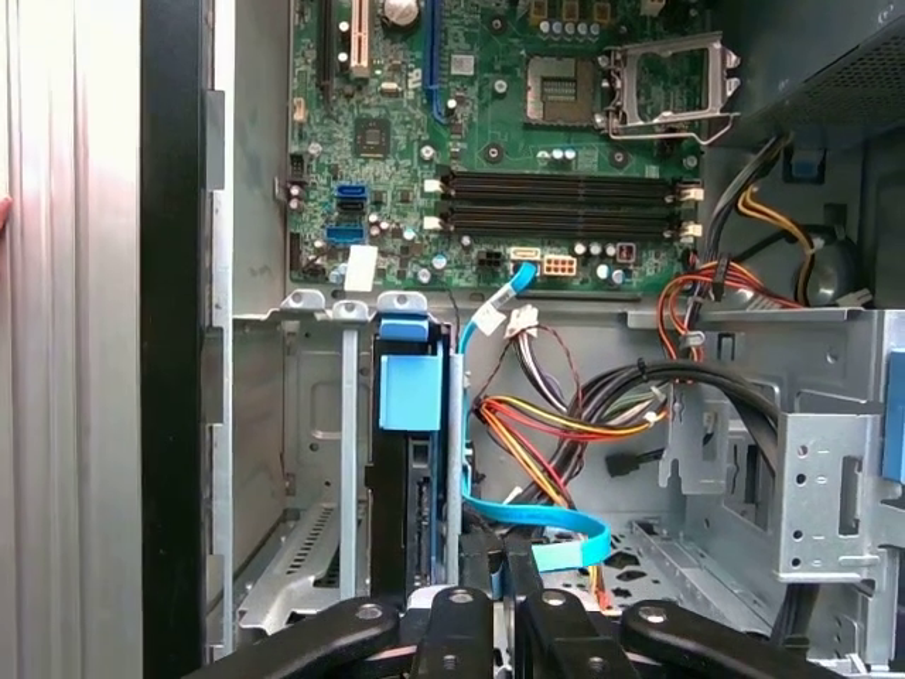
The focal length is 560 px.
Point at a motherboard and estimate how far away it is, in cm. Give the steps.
Location: (457, 149)
Endpoints: (290, 147), (700, 147)
Size in pixels = 700 - 290 = 410 px
Actual size ~ 24.0 cm
Distance from the camera = focal length * actual size / size in pixels = 560 * 24.0 / 410 = 32.8 cm
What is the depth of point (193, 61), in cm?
17.0
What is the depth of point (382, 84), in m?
0.322
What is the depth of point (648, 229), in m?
0.327
